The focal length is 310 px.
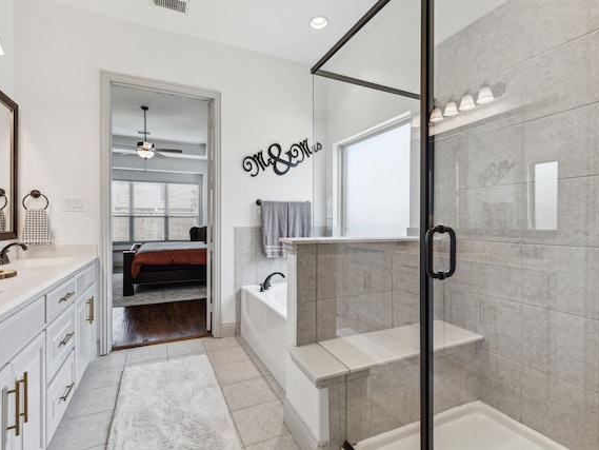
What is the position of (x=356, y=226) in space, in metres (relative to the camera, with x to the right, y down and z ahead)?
(0.34, 0.01, 1.86)

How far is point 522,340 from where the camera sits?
140 cm

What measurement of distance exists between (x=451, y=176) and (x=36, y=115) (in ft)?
9.75

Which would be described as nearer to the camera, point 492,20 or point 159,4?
point 492,20

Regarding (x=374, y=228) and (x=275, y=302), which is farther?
(x=275, y=302)

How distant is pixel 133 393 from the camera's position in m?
1.98

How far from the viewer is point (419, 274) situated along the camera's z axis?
4.42 ft

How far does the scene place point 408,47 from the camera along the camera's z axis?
4.78 ft

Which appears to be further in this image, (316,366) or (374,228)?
(374,228)

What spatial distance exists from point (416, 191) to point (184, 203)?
698 cm

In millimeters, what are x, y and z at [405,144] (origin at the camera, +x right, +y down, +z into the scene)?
(522, -392, 1509)

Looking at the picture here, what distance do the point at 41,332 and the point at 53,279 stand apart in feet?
0.86

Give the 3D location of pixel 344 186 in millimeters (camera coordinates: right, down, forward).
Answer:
(300, -257, 2033)

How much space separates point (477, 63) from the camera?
4.89 ft

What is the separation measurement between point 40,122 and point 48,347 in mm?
1884

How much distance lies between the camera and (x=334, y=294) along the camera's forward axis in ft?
5.66

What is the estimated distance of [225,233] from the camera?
301 centimetres

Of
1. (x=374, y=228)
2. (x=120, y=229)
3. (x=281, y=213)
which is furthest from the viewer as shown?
(x=120, y=229)

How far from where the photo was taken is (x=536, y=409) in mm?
1359

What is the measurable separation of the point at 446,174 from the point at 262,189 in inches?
82.5

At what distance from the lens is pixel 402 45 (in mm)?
1519

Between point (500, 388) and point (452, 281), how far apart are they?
572mm

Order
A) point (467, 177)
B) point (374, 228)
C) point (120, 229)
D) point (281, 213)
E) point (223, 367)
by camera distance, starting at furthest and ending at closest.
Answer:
point (120, 229) → point (281, 213) → point (223, 367) → point (374, 228) → point (467, 177)
